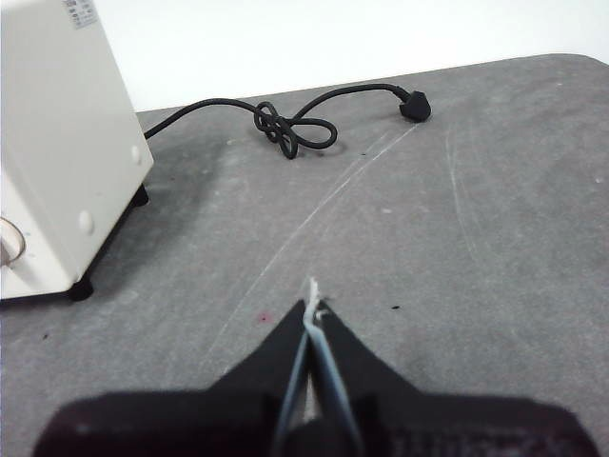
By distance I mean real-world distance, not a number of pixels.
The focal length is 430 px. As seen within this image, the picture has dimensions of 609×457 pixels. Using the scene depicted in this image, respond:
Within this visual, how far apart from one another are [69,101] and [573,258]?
379 mm

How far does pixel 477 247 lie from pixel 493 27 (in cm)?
50.9

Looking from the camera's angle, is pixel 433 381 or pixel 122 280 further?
pixel 122 280

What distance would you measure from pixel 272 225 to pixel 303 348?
0.292 metres

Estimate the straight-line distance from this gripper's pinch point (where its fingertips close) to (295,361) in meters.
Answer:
0.043

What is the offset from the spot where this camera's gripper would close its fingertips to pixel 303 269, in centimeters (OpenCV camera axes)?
(-0.7, 0.7, 19.7)

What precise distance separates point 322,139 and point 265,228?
0.197 m

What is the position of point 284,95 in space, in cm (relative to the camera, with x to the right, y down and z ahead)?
(-4.5, -22.1, 72.1)

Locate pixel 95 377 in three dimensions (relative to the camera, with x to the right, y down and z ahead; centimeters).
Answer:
(-13.5, 9.4, 26.9)

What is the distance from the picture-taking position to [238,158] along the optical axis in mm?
526

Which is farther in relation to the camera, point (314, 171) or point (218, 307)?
point (314, 171)

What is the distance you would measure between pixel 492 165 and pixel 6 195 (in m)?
0.400

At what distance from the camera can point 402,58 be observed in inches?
27.93

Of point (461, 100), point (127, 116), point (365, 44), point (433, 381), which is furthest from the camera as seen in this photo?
point (365, 44)

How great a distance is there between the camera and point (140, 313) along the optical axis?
0.313 m

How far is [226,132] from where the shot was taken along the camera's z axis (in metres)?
0.604

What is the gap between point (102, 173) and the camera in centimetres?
35.5

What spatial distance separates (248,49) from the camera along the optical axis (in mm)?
700

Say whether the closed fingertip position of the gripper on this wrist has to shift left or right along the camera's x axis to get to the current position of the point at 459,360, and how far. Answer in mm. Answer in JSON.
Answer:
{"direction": "right", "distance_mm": 84}

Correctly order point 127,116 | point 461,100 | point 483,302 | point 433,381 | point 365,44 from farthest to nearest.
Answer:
point 365,44 > point 461,100 > point 127,116 > point 483,302 > point 433,381

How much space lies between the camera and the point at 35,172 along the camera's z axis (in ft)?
0.892

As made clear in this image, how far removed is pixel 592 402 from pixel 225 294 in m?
0.233

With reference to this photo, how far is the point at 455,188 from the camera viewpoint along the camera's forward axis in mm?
399

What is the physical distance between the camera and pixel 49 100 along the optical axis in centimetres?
29.4

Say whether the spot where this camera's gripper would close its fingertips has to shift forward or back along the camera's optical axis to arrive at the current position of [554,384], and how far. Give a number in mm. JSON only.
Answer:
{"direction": "forward", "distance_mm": 92}

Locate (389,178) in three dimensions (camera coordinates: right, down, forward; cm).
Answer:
(7.8, -4.9, 43.2)

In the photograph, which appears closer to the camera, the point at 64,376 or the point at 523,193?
the point at 64,376
